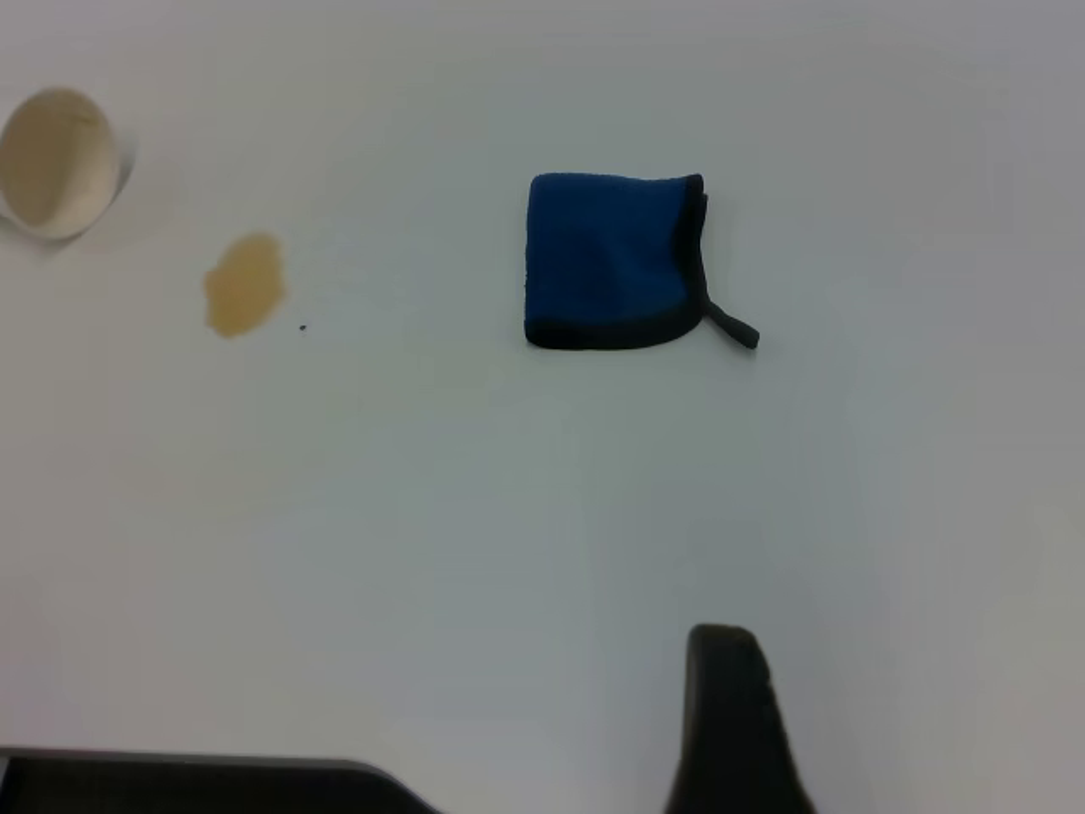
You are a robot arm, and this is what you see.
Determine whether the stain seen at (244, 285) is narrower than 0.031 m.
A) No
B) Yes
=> A
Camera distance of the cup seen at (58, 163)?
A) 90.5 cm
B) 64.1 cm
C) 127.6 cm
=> B
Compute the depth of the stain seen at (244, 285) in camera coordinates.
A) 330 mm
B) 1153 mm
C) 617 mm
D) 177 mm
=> C
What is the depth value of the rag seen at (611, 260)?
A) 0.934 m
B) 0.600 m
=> B
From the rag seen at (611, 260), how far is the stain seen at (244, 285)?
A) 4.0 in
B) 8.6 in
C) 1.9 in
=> B
